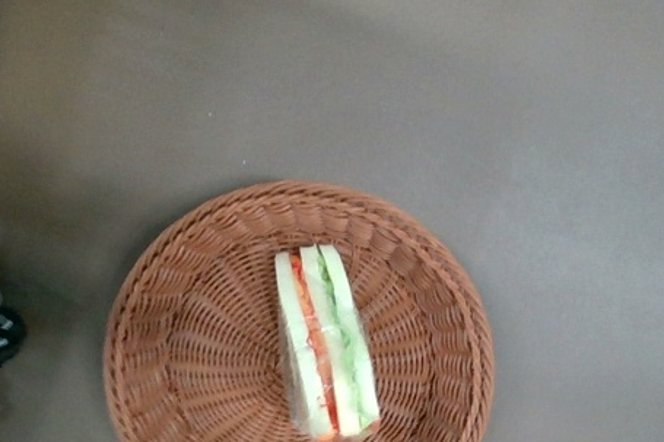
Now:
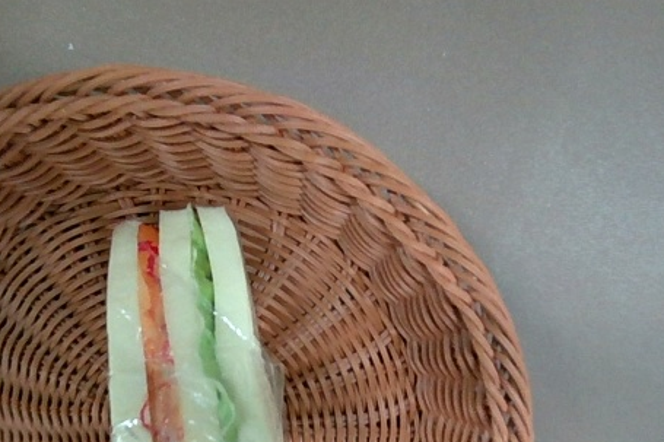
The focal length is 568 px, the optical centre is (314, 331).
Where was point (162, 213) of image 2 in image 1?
[301, 249]
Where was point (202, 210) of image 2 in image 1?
[321, 247]
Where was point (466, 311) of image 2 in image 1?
[457, 293]
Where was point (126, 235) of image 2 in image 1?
[282, 260]
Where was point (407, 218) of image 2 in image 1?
[427, 248]
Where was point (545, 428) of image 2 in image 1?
[505, 364]
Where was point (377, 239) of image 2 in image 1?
[411, 259]
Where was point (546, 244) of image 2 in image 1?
[500, 260]
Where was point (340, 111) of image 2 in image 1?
[387, 192]
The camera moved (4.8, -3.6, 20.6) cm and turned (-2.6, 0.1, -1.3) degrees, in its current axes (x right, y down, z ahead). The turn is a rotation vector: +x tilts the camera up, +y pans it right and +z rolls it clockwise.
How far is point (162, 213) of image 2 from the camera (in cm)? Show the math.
Same point in image 1: (301, 249)
Lens distortion: small
Corrected for the turn = (301, 249) rotated by (2.6, -0.1, 1.3) degrees = (302, 222)
Disparity in x = 302 - 162 = 140 px
Pixels from centre = 302 - 314 = -12 px
Depth = (focal length · move right - pixels from centre · move ahead) / disparity = (568 · 4.8 - (-12) · 20.6) / 140 = (2726.4 - (-247.2)) / 140 = 2973.6 / 140 = 21.2 cm
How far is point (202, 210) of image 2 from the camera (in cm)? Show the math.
Same point in image 1: (321, 247)
Lens distortion: small
Corrected for the turn = (321, 247) rotated by (2.6, -0.1, 1.3) degrees = (322, 221)
Disparity in x = 322 - 202 = 120 px
Pixels from centre = 322 - 314 = 8 px
Depth = (focal length · move right - pixels from centre · move ahead) / disparity = (568 · 4.8 - 8 · 20.6) / 120 = (2726.4 - 164.8) / 120 = 2561.6 / 120 = 21.3 cm
